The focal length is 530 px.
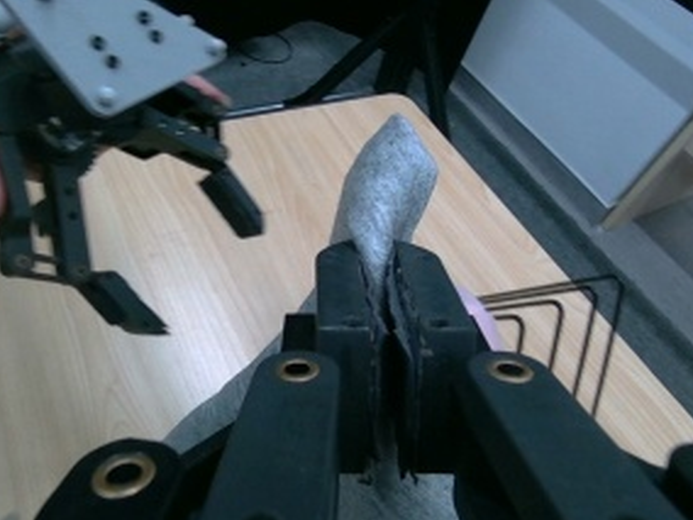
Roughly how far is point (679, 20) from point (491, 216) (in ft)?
3.293

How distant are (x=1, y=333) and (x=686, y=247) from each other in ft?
5.777

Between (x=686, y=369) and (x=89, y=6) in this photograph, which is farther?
(x=686, y=369)

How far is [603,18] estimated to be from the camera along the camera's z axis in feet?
4.542

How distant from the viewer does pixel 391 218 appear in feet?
0.391

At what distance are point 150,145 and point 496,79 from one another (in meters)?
1.692

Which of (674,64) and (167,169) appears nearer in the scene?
(167,169)

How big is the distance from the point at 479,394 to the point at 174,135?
0.215 m

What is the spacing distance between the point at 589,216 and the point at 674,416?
1187 millimetres

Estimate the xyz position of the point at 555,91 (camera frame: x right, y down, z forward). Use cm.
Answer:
(61.4, -49.7, 157.1)

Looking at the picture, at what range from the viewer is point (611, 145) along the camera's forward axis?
1.475 m

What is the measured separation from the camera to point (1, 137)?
19.9 cm

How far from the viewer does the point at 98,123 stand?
0.213m

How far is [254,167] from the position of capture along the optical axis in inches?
23.07

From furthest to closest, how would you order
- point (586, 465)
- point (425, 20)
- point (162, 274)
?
point (425, 20) → point (162, 274) → point (586, 465)

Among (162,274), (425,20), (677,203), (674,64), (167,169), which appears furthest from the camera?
(677,203)

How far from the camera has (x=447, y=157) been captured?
67.4 cm

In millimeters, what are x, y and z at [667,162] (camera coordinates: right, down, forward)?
(827, -253, 1385)

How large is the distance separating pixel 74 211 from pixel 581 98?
1565 millimetres

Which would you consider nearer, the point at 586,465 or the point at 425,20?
the point at 586,465

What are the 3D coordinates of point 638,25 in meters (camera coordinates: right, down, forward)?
(0.721, -0.581, 1.319)

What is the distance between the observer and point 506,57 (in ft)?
5.499

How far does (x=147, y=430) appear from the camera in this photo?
0.392 meters
